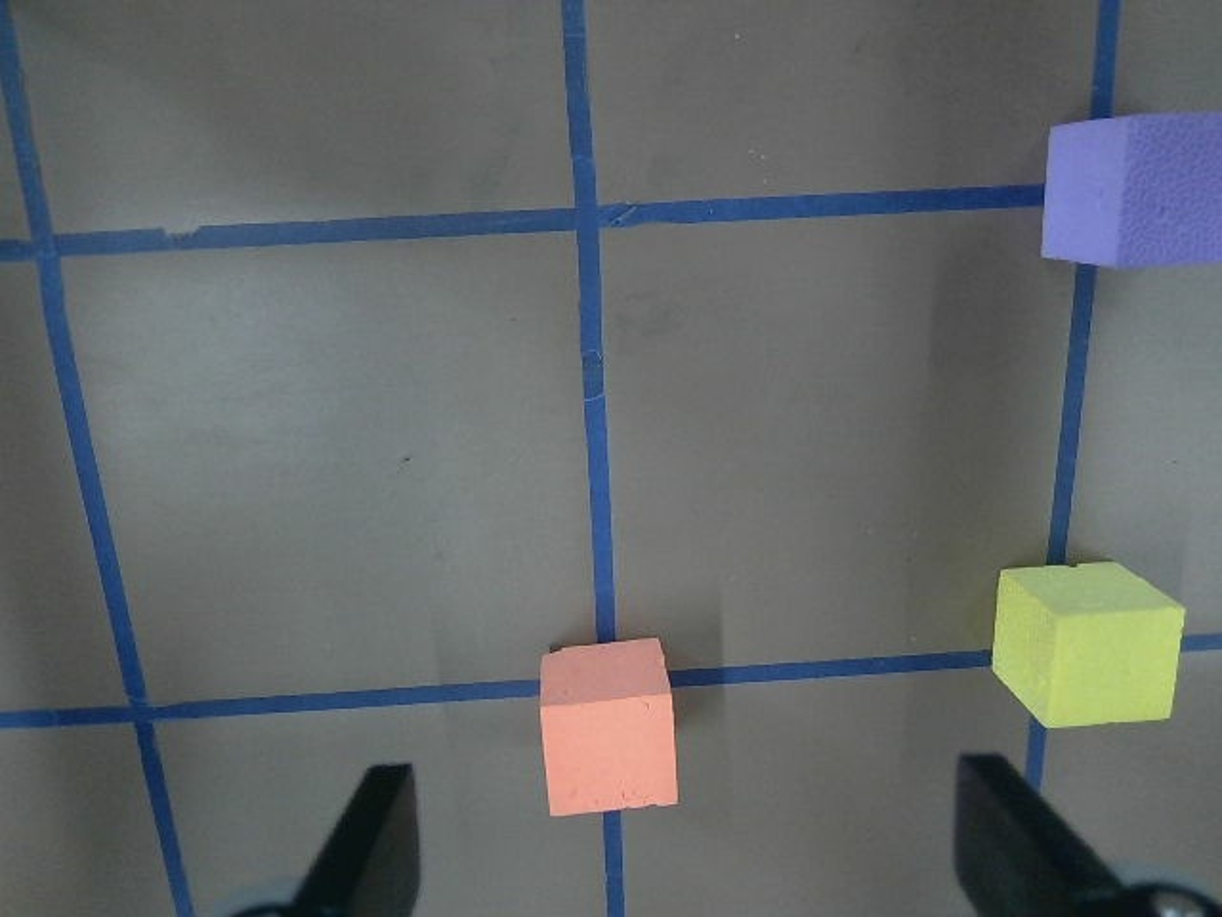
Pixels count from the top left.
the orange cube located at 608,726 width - 6 cm.
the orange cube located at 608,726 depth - 41 cm.
